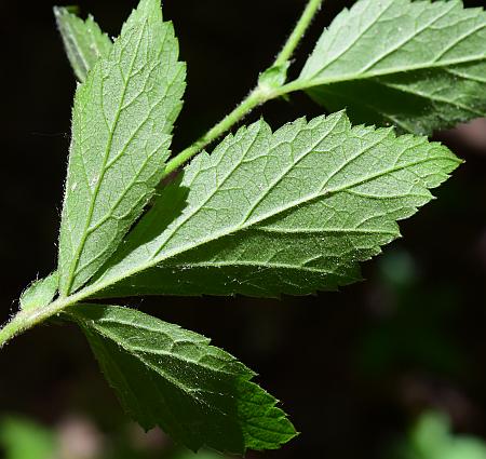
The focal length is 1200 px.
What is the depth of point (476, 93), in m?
0.175
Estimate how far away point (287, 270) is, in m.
0.159
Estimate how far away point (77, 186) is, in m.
0.158
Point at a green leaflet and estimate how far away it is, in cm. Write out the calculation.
Location: (278, 213)
Edge pixels: (93, 287), (453, 154)
Size in pixels = sqrt((453 - 93)^2 + (287 - 154)^2) = 384 px
Physical size ≈ 5.0 cm
Distance = focal length * physical size / size in pixels = 1200 * 5.0 / 384 = 15.6 cm
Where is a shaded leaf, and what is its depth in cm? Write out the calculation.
Location: (181, 382)
Edge pixels: (69, 311), (281, 443)
Size in pixels = sqrt((281 - 69)^2 + (443 - 311)^2) = 250 px
Physical size ≈ 3.4 cm
Distance = focal length * physical size / size in pixels = 1200 * 3.4 / 250 = 16.3 cm
